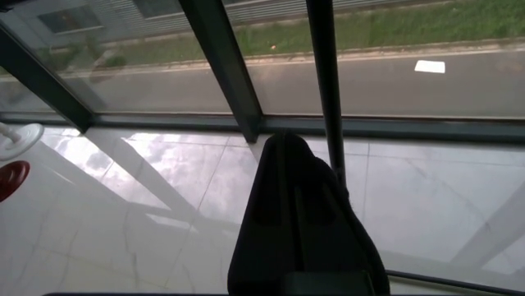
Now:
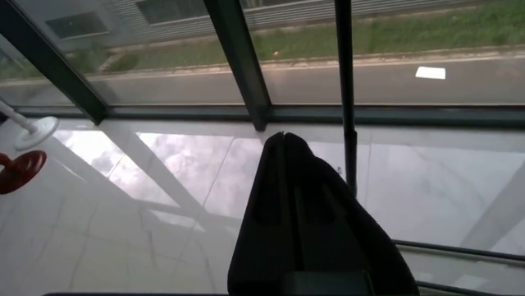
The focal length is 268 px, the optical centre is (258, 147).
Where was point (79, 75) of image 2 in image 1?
[60, 81]
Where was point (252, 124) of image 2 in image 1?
[242, 136]
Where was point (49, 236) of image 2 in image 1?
[29, 259]
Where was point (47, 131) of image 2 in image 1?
[31, 139]
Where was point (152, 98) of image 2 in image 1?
[138, 105]
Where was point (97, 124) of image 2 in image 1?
[83, 132]
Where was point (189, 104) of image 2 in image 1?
[177, 112]
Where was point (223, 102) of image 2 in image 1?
[213, 111]
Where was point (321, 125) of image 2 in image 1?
[318, 137]
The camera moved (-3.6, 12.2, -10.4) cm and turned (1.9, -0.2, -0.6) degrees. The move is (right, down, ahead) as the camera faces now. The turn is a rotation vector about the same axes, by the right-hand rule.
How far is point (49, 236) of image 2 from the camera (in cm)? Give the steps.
Match in image 1: (29, 259)
Lens distortion: small
Without the rotation = (29, 259) rotated by (-1.9, 0.2, 0.6) degrees = (26, 267)
Shift in y = 267 - 236 = 31 px
Pixels from centre = 267 - 147 = 120 px
Depth = (focal length * move down - pixels from centre * move ahead) / shift = (268 * 12.2 - 120 * (-10.4)) / 31 = (3269.6 - (-1248)) / 31 = 4517.6 / 31 = 145.7 cm
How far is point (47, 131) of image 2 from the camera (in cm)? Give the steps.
Match in image 1: (31, 139)
Lens distortion: small
Without the rotation = (31, 139) rotated by (-1.9, 0.2, 0.6) degrees = (33, 146)
Shift in y = 146 - 131 = 15 px
Pixels from centre = 146 - 147 = -1 px
Depth = (focal length * move down - pixels from centre * move ahead) / shift = (268 * 12.2 - (-1) * (-10.4)) / 15 = (3269.6 - 10.4) / 15 = 3259.2 / 15 = 217.3 cm
